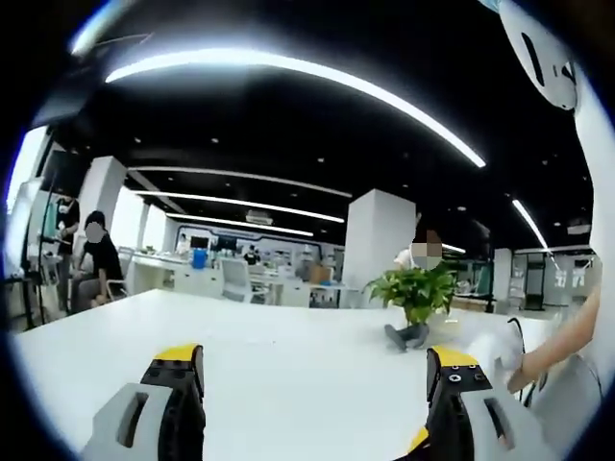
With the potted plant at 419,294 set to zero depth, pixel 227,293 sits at five feet.
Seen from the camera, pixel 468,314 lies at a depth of four feet.
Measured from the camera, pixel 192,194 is fourteen feet away.
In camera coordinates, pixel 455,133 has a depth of four feet.
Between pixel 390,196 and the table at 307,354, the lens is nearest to the table at 307,354.
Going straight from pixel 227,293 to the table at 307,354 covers six feet.
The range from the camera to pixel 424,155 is seven feet.
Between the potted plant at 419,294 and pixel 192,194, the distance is seventeen feet.
